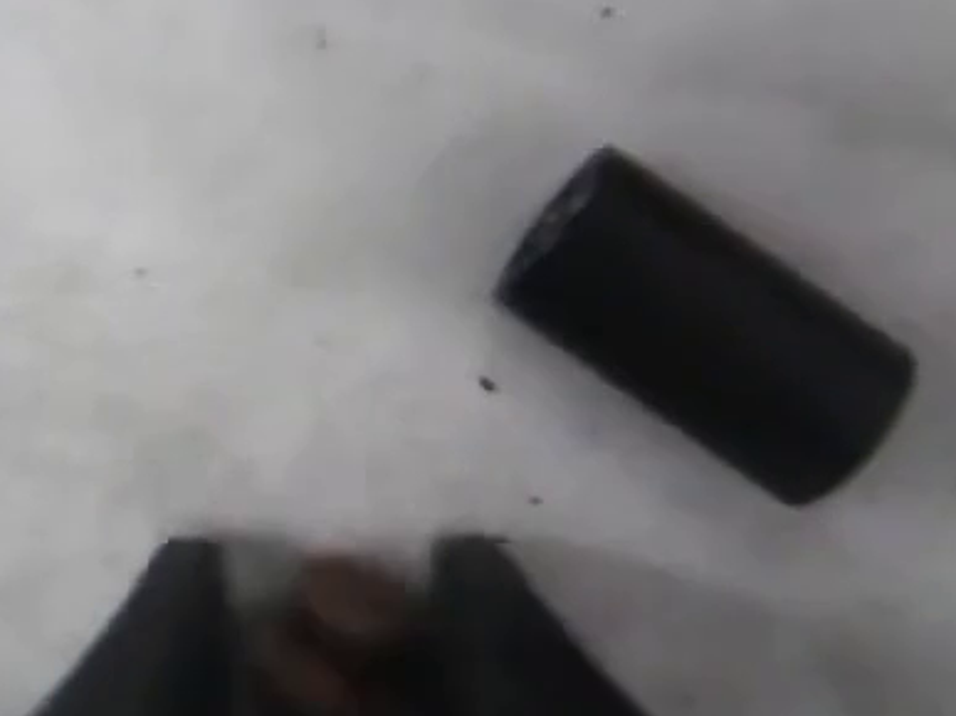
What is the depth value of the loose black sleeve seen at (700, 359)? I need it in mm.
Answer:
approximately 106 mm
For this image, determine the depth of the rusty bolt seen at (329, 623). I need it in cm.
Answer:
approximately 11.3 cm
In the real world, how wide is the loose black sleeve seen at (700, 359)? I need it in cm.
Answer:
approximately 1.8 cm
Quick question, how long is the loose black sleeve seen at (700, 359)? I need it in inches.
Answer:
approximately 1.4 in
